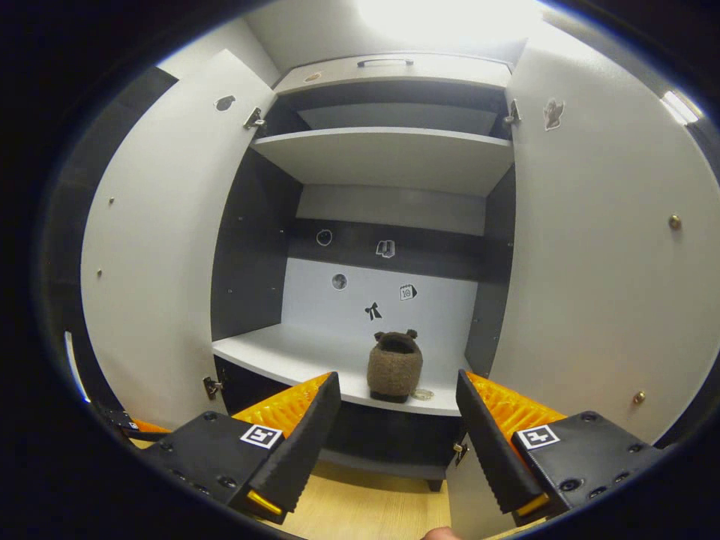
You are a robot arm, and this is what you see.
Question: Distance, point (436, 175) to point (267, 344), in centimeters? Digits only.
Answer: 54.3

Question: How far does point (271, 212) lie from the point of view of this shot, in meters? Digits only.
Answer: 0.532

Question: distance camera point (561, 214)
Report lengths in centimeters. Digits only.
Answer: 15.7

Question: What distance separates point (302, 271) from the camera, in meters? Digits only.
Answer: 0.618

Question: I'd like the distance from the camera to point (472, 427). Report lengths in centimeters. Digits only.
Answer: 8.8

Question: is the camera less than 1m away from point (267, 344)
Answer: Yes.

